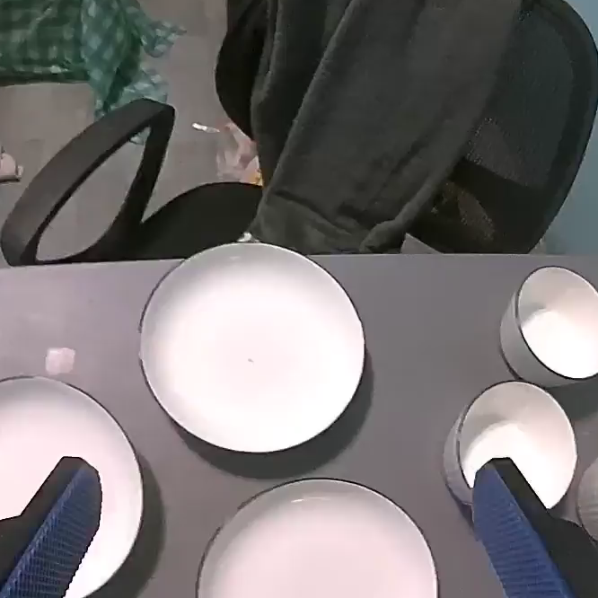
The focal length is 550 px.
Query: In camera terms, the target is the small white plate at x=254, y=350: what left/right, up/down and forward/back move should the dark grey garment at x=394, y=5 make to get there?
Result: left: 11.8cm, down: 29.4cm and back: 1.0cm
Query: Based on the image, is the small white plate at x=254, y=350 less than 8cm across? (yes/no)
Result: no
